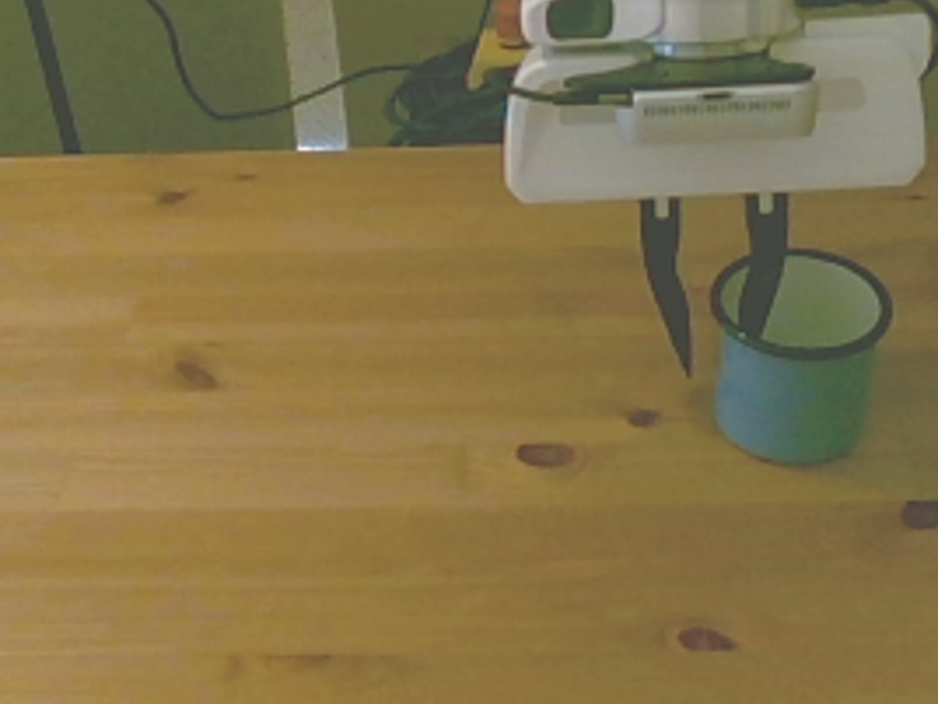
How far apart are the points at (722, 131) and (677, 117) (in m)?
0.023
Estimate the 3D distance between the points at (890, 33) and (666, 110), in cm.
10.8
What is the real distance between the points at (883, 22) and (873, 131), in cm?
5.0
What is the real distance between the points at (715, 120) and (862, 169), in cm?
7.3
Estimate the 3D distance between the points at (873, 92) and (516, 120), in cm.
16.6
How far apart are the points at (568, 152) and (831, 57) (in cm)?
12.9
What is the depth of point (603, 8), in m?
0.623
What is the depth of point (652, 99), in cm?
65.4
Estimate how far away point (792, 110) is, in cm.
64.7
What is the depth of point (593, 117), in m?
0.657
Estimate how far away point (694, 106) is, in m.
0.653
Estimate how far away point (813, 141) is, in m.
0.651
